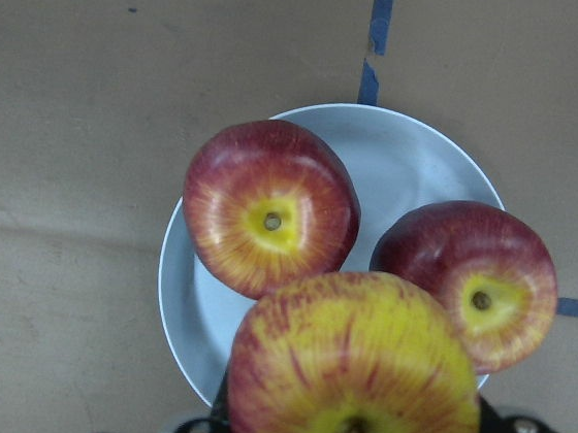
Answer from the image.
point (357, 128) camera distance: 239 mm
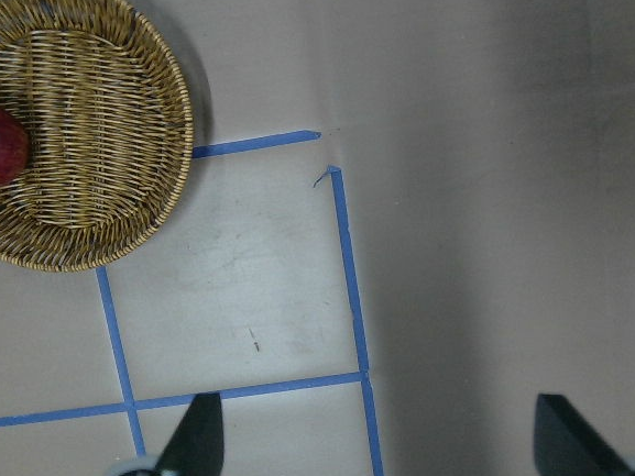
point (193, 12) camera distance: 454 mm
